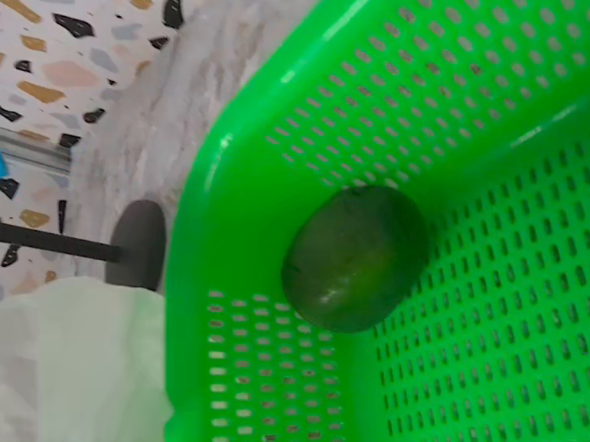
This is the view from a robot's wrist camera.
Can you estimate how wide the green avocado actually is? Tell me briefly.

Close to 7.0cm.

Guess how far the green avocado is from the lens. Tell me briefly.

That's 22.5cm.

